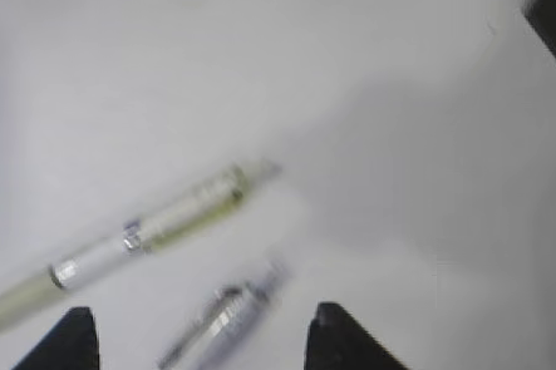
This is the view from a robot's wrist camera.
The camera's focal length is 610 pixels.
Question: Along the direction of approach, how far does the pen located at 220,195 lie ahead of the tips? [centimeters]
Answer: 12

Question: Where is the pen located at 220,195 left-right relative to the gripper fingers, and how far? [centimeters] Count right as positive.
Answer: 1

